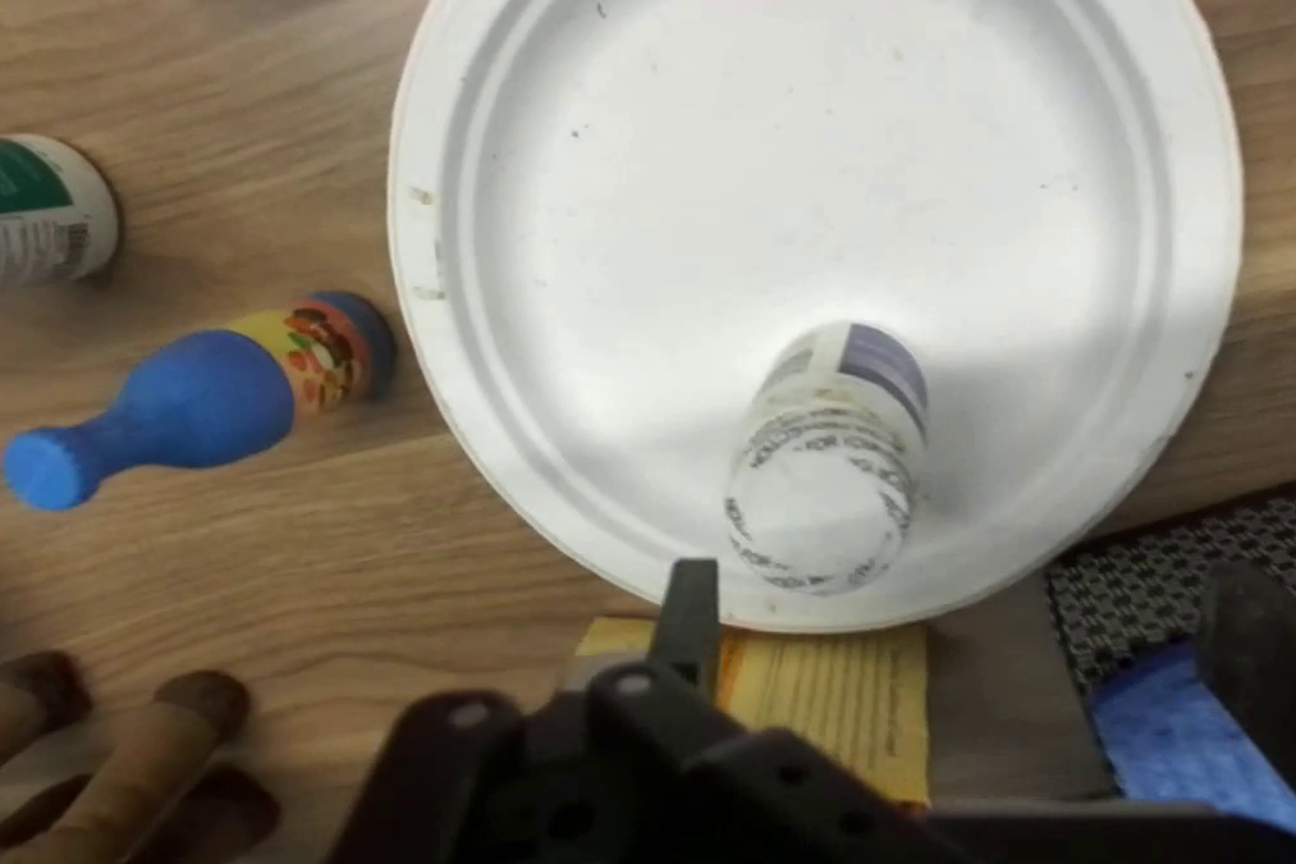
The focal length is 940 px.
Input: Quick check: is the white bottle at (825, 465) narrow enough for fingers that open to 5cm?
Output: yep
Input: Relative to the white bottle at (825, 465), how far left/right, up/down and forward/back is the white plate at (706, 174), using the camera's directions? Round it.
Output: 3cm left / 8cm up / 6cm forward
